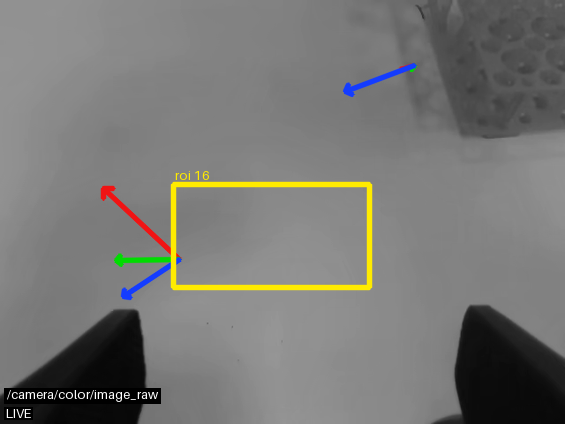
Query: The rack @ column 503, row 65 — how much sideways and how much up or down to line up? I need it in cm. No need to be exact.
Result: right: 16, up: 2
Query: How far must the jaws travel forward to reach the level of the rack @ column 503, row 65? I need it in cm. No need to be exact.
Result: 33
